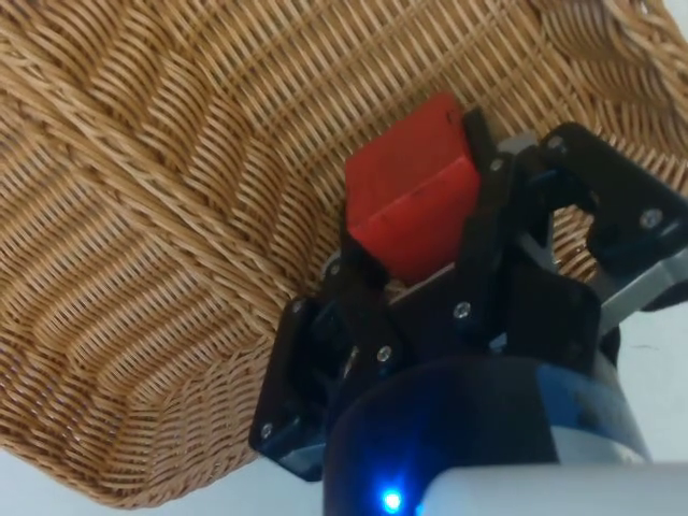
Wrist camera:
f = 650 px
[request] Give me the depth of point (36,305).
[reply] 38.5 cm
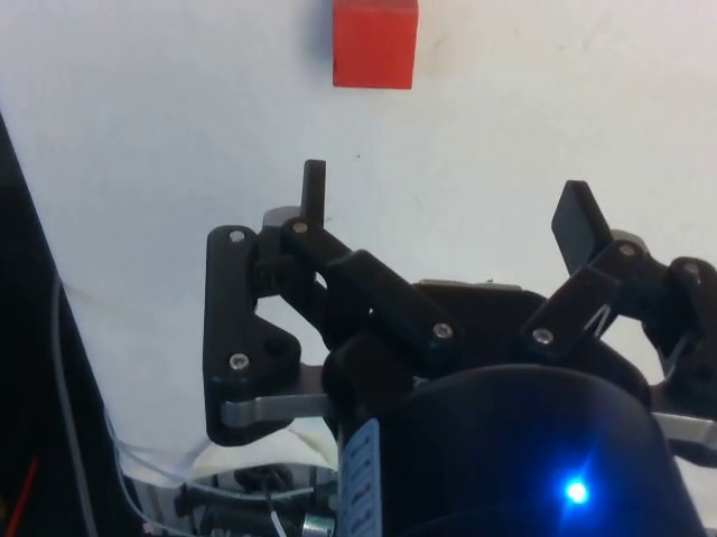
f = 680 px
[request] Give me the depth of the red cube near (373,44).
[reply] 40.6 cm
